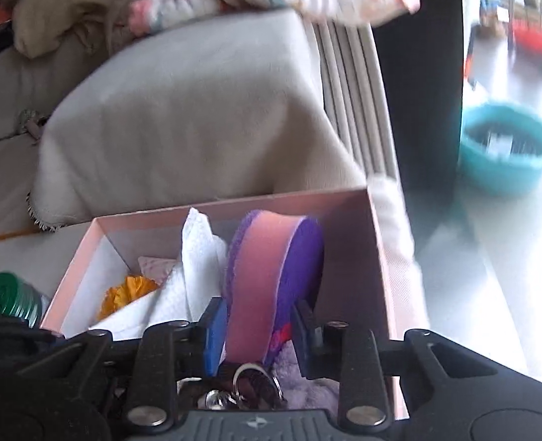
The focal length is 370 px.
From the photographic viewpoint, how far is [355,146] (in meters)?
0.776

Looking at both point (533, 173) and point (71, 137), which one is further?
point (533, 173)

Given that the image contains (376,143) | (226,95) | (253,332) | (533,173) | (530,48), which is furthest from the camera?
(530,48)

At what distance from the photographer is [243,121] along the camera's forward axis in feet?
0.876

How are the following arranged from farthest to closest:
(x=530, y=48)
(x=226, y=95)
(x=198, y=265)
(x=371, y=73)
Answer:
(x=530, y=48)
(x=371, y=73)
(x=226, y=95)
(x=198, y=265)

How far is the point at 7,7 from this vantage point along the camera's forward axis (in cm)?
83.2

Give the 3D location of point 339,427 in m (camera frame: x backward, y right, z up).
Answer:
(-0.055, 0.012, -0.034)

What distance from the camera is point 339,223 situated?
0.224 metres

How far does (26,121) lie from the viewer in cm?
90.2

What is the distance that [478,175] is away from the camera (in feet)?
3.186

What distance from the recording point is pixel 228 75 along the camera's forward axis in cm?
25.9

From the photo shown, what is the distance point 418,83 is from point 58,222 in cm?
77.3

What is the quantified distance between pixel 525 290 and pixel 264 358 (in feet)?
2.948

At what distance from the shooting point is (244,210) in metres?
0.231

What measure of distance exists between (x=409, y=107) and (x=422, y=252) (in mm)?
383

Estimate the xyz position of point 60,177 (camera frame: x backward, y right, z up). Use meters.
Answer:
(-0.322, -0.206, 0.042)

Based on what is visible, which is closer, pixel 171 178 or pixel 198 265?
pixel 198 265

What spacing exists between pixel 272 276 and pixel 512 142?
123.8cm

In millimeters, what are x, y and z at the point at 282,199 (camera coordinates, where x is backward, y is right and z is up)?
(-225, 7, 12)

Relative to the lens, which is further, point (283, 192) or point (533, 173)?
point (533, 173)

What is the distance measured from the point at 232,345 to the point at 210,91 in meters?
0.182

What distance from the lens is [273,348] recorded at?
168mm

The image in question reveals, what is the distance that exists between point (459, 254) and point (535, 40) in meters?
1.780
